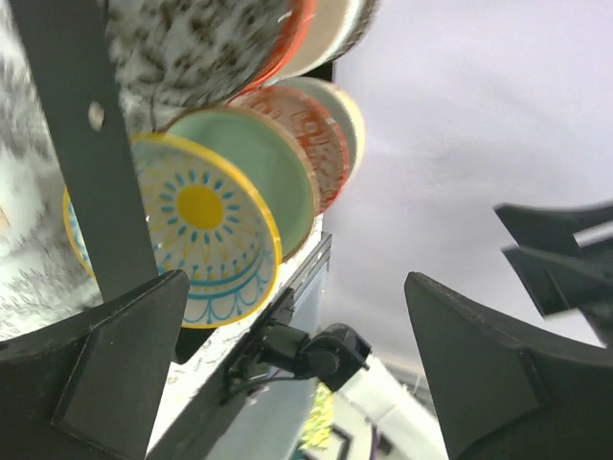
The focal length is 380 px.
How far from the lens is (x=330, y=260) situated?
0.809 metres

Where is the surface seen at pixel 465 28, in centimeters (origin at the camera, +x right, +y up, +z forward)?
(24.0, 29.4, 53.3)

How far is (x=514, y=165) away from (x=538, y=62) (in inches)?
5.76

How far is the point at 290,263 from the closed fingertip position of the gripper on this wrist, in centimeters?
45.0

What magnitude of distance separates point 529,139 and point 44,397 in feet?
2.140

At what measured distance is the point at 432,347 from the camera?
122 millimetres

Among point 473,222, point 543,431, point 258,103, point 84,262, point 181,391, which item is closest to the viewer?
point 543,431

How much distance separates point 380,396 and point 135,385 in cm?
44.2

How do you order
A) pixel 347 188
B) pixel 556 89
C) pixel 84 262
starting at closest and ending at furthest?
pixel 84 262
pixel 556 89
pixel 347 188

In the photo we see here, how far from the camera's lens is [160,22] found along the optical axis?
8.15 inches

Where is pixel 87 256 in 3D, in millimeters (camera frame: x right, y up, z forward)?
(-116, -13, 205)

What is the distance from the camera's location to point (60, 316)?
0.230 meters

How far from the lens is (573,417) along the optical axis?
0.198 feet

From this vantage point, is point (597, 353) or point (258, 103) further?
point (258, 103)

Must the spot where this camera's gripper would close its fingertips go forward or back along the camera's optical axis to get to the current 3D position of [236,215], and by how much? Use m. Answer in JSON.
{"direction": "forward", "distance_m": 0.066}

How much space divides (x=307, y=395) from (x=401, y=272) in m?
0.425

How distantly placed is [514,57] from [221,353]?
56.3cm

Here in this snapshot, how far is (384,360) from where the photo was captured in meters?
0.852

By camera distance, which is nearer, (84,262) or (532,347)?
(532,347)

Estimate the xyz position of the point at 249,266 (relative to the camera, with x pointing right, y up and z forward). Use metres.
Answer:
(-0.029, -0.020, 0.225)

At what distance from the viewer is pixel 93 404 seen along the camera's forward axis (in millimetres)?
84

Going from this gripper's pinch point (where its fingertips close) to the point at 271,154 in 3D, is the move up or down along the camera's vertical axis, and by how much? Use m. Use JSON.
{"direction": "up", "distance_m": 0.066}

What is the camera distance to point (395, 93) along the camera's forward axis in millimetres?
606

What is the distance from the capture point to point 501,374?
8.1cm

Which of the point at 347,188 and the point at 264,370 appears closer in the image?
the point at 264,370

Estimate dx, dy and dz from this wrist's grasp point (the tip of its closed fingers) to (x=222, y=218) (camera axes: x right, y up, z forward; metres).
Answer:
(-0.044, 0.027, 0.073)

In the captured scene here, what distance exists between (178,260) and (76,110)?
111mm
